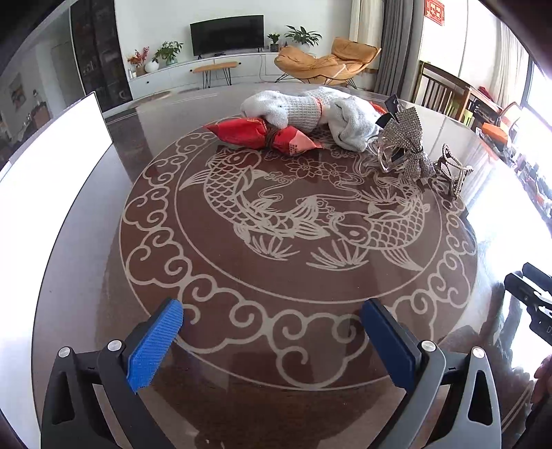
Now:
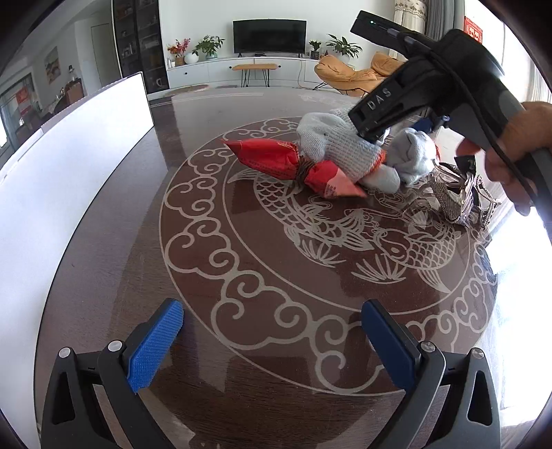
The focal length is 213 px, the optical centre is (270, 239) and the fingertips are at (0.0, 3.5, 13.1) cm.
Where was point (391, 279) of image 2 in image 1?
[351, 264]
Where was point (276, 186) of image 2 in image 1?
[225, 186]
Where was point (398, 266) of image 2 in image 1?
[359, 249]
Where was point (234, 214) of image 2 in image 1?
[186, 221]
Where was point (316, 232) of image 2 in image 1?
[267, 226]
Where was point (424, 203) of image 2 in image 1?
[386, 180]
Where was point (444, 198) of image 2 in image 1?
[405, 170]
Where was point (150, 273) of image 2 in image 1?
[115, 288]
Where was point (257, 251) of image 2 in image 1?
[208, 255]
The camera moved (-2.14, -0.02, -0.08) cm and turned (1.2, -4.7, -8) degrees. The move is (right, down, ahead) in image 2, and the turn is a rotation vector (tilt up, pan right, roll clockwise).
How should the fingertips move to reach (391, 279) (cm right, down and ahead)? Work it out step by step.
In image 1: (351, 264)
Lens distortion: too large to triangulate
Depth ≈ 12.3 cm
Right of the camera ≈ 8.0 cm
Down from the camera ≈ 2.6 cm
Offset = (right, down, depth) - fingertips = (8.0, 2.6, 12.3) - (0.0, 3.5, 13.1) = (8.0, -0.9, -0.8) cm
Between the fingers? no
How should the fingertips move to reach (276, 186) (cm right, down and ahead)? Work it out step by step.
In image 1: (225, 186)
Lens distortion: small
With the camera's turn undone = (225, 186) rotated by (-1.2, 4.7, 8) degrees = (250, 187)
Parallax in x = 250 - 276 = -26 px
Pixels from centre = 250 - 270 = -20 px
Depth = (focal length · move right - pixels from centre · move ahead) / parallax = (213 · (-2.14) - (-20) · (-0.08)) / (-26) = (-455.82 - 1.6) / (-26) = -457.42 / (-26) = 17.6 cm
Right of the camera = (x - centre x) · depth / focal length = (276 - 270) · 17.6 / 213 = 0.5 cm
Down from the camera = (y - centre y) · depth / focal length = (186 - 239) · 17.6 / 213 = -4.4 cm
Offset = (right, down, depth) - fingertips = (0.5, -4.4, 17.6) - (0.0, 3.5, 13.1) = (0.5, -7.9, 4.5) cm
Between the fingers? no
